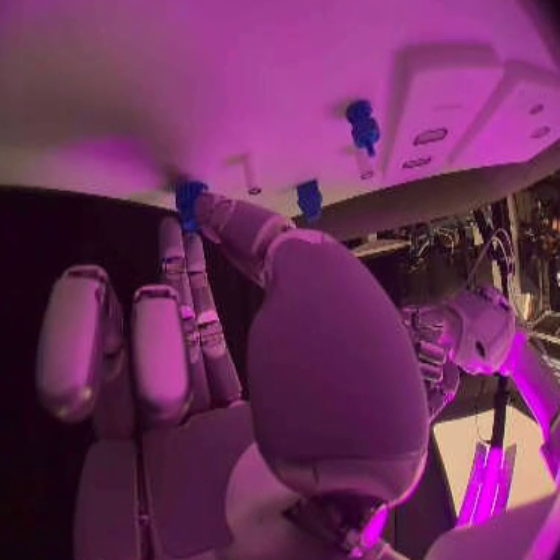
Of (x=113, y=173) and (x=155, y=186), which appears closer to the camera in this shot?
(x=113, y=173)

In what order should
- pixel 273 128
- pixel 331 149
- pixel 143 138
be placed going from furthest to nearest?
pixel 331 149, pixel 273 128, pixel 143 138

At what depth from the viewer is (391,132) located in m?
0.10

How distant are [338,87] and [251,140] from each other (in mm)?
49

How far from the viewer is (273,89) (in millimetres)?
68

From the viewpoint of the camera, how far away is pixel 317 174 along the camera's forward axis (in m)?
0.16

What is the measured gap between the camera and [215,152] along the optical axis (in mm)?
97

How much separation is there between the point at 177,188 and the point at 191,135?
42 mm

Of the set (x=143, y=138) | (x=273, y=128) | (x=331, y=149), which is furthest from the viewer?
(x=331, y=149)

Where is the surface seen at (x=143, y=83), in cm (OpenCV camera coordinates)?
(-4.2, -5.3, 4.4)

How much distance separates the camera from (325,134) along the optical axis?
10.5 cm

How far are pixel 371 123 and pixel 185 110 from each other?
0.09 meters

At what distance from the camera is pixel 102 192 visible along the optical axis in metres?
0.09

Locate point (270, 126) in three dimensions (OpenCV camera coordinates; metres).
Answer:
(-0.003, -0.061, 0.090)

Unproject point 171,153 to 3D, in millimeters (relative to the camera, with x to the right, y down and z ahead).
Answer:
(-53, -52, 85)

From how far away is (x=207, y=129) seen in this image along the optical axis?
0.259 ft

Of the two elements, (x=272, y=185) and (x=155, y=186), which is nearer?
(x=155, y=186)

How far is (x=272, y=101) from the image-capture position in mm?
75

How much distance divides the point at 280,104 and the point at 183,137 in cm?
4.6

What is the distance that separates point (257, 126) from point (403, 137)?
0.289 ft

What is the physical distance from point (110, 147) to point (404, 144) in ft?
0.54

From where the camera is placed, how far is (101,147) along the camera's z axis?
58mm

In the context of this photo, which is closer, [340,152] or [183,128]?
[183,128]
